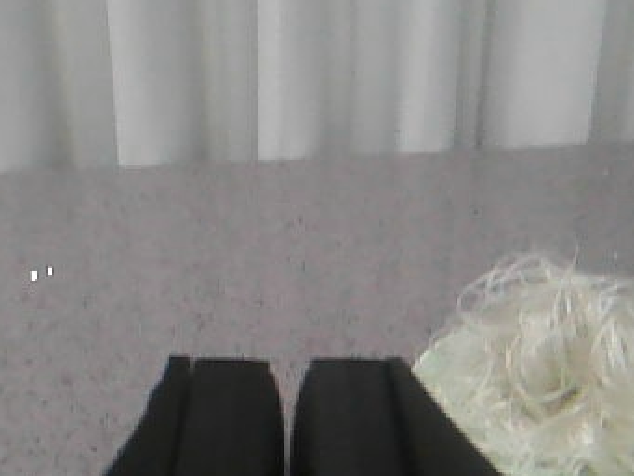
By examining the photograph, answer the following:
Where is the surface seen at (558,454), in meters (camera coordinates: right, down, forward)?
(0.112, 0.100, 0.433)

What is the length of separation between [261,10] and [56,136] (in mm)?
220

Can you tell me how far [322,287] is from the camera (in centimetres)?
63.4

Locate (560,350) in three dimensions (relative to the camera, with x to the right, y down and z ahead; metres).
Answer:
(0.115, 0.053, 0.439)

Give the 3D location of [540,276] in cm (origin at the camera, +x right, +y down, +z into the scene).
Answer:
(11.5, 1.9, 47.4)

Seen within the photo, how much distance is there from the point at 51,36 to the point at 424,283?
15.28 inches

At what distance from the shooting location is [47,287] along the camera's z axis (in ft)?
2.097

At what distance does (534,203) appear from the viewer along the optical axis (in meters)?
0.742

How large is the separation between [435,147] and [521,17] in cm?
13.6

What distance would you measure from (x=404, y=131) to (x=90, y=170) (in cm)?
28.6

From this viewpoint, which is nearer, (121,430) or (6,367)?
(121,430)

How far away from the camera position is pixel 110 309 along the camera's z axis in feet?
2.011

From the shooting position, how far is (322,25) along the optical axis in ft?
2.570

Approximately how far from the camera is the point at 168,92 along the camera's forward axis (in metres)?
0.794

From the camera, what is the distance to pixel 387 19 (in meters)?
0.793

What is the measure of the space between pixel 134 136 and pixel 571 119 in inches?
15.59

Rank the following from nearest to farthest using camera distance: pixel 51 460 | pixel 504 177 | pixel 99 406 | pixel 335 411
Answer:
1. pixel 335 411
2. pixel 51 460
3. pixel 99 406
4. pixel 504 177

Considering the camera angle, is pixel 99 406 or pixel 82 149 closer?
pixel 99 406

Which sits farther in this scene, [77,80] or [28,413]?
[77,80]

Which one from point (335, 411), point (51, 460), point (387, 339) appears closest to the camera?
point (335, 411)

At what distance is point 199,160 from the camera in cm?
83.3

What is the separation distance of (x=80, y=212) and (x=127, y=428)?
27.4cm

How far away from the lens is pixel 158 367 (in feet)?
1.830
